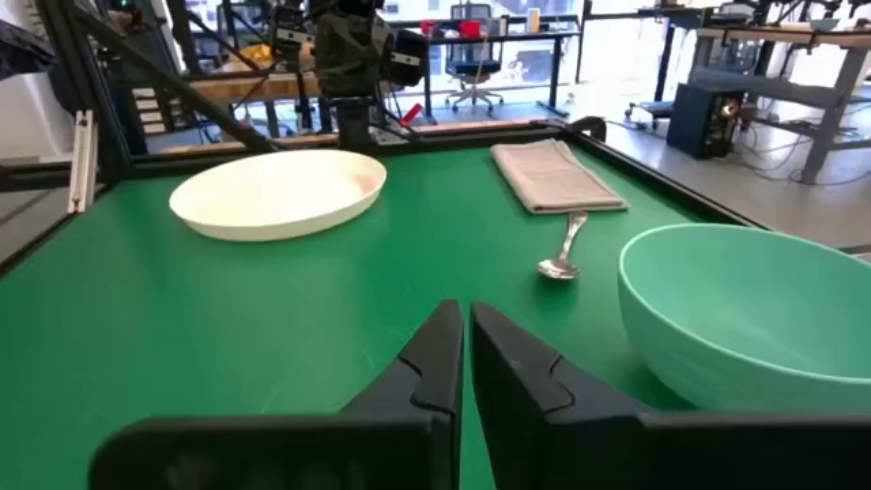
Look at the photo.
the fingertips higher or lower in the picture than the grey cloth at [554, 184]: Lower.
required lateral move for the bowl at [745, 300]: Right.
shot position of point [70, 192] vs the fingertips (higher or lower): Higher.
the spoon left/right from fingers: Right by 3 in.
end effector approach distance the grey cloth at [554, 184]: 16 in.
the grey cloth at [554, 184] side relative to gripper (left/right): Right.
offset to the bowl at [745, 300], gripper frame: Right by 7 in / down by 3 in / forward by 6 in.
